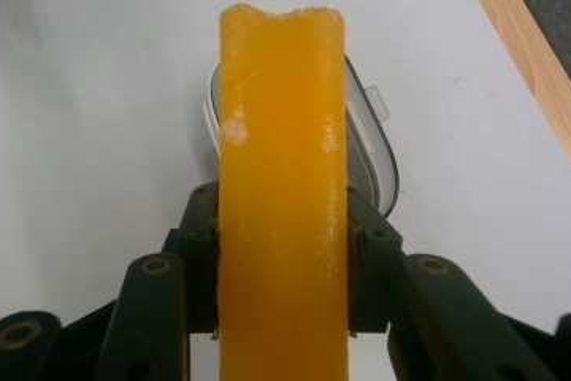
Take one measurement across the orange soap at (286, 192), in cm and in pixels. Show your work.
Actual size ≈ 3.0 cm
Edge pixels: (219, 192), (346, 192)
Size in the image = 346 - 219 = 127 px
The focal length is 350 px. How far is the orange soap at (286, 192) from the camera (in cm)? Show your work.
Distance from the camera = focal length * actual size / size in the image = 350 * 3.0 / 127 = 8.3 cm
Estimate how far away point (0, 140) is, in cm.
23.1
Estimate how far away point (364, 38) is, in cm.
26.5
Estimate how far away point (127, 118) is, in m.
0.239
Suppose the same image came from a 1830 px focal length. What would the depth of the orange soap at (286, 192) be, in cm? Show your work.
Distance from the camera = focal length * actual size / size in the image = 1830 * 3.0 / 127 = 43.2 cm
